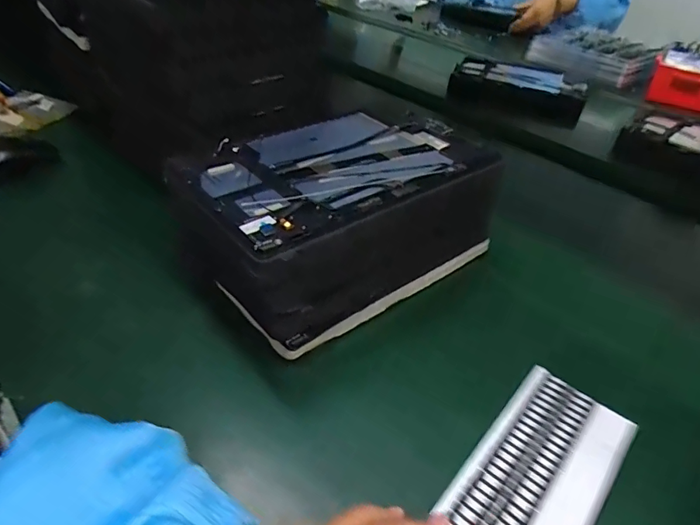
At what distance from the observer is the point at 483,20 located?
133.1 centimetres

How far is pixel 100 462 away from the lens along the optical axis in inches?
9.05

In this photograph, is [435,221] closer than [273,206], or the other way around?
[273,206]

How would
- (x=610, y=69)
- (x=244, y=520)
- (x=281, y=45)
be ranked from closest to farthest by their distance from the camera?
(x=244, y=520) → (x=281, y=45) → (x=610, y=69)

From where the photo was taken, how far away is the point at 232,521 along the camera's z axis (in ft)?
0.737

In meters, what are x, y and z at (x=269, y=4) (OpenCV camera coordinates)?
(-0.072, -0.234, 0.427)

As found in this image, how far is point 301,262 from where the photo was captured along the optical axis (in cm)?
30.3

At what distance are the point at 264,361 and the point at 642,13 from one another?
64.76 inches

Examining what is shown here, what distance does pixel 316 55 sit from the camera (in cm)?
48.4

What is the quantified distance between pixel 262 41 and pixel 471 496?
0.410 metres

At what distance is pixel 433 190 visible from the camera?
1.181 ft

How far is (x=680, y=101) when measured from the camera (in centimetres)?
81.9

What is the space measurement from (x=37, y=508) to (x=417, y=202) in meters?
0.284

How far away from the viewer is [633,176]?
29.10 inches

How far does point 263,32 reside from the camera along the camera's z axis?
1.416 ft

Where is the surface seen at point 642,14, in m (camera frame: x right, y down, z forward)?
(0.896, -0.758, 1.400)

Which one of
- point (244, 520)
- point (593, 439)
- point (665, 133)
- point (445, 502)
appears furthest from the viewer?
point (665, 133)

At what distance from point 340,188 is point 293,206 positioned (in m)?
0.044

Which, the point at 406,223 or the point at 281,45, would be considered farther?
the point at 281,45

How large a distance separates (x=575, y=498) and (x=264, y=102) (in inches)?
16.07

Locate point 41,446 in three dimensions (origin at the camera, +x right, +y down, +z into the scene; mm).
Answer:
(-151, 90, 233)

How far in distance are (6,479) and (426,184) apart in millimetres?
303

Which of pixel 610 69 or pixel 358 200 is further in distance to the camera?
pixel 610 69
